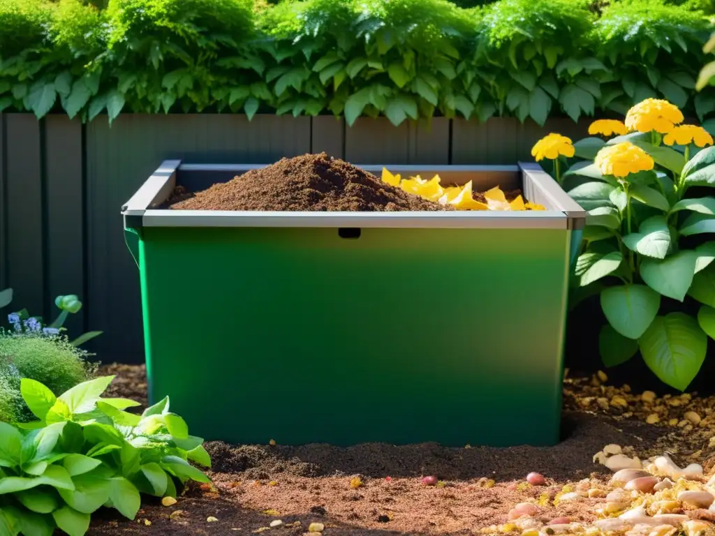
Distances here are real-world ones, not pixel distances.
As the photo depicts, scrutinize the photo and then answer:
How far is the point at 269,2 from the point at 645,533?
3.87 meters

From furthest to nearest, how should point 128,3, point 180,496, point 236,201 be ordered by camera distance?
point 128,3 > point 236,201 > point 180,496

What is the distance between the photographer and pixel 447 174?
3955 mm

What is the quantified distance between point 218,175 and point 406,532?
2077 millimetres

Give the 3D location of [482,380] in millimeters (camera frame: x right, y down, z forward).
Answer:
(417, 375, 3045)

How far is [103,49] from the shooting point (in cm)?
398

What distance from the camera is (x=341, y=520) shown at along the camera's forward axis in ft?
7.81

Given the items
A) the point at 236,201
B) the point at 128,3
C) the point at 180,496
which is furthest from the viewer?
the point at 128,3

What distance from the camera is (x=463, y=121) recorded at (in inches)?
163

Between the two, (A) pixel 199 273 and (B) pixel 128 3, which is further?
(B) pixel 128 3

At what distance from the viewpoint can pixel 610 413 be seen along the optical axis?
3.64m

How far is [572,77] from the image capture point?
3953 millimetres

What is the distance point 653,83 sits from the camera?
3.93 m

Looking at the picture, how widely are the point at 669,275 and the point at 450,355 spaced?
0.91 m

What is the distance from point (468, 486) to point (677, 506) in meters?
0.66

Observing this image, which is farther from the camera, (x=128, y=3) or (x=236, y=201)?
(x=128, y=3)

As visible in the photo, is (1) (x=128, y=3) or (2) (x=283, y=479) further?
(1) (x=128, y=3)

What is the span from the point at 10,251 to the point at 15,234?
0.27ft

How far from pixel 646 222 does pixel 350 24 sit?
1509 mm

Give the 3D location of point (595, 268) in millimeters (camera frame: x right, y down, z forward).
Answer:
(899, 1, 3441)

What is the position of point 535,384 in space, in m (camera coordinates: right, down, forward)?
(0.60, 0.39, 3.05)

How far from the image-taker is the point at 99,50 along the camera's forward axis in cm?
399

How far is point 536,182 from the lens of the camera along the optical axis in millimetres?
3543
